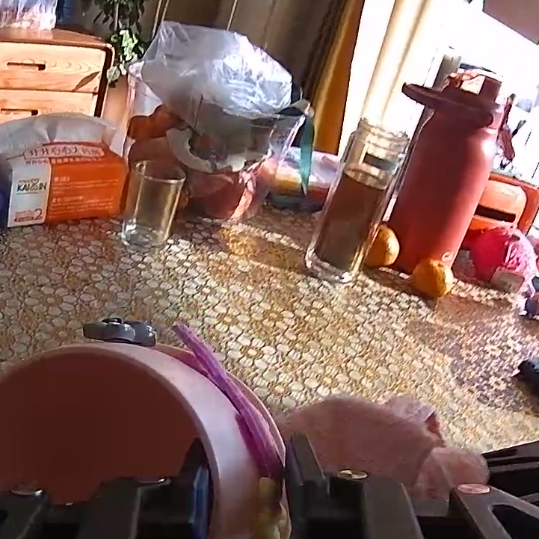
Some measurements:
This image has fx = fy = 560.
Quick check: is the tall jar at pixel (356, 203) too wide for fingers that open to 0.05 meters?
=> yes
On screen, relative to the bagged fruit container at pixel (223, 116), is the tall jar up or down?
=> down
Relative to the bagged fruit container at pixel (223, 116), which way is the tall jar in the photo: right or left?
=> right
